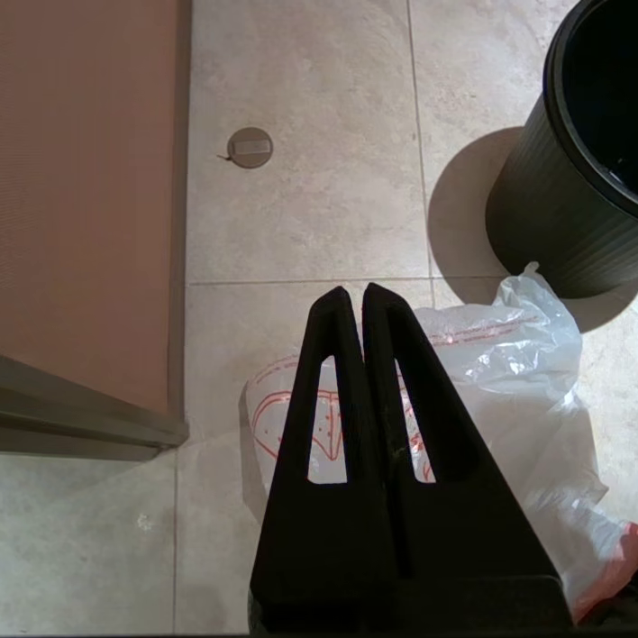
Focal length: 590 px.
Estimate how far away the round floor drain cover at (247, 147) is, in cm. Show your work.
Actual size ≈ 5.6 cm
Edge pixels: (228, 147), (272, 147)
Apparent size = 272 − 228 = 44 px
Distance = focal length × actual size ÷ apparent size = 590 × 5.6 ÷ 44 = 75.1 cm
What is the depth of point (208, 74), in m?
0.776
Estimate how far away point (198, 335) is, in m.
0.681
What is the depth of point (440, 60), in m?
0.784
